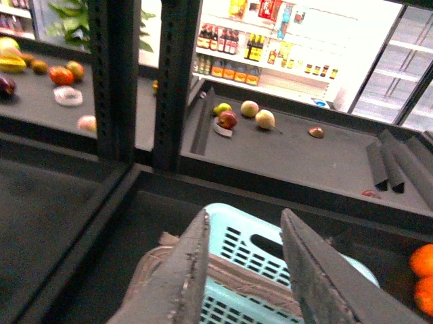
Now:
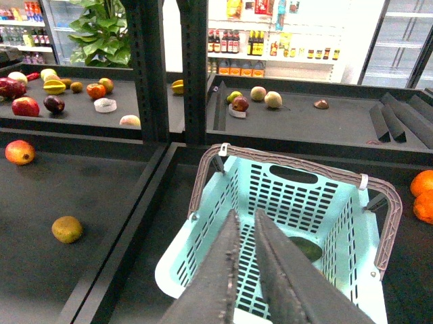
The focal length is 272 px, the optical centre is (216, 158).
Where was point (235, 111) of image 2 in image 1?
[221, 127]
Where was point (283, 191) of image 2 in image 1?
[264, 267]
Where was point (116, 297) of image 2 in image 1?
out of view
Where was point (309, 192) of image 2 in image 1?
hidden
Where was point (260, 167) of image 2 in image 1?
[239, 233]
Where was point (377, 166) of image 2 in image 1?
[374, 229]
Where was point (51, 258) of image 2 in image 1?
out of view
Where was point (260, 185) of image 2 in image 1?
[235, 254]
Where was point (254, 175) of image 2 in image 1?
[228, 240]
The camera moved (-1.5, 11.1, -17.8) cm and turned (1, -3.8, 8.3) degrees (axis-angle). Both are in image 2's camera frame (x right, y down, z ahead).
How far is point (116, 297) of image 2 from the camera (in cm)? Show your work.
In image 1: out of view, so can't triangulate
Estimated depth ≈ 51.1 cm
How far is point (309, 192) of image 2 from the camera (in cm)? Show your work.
In image 1: hidden, so can't triangulate
Estimated depth ≈ 62.7 cm
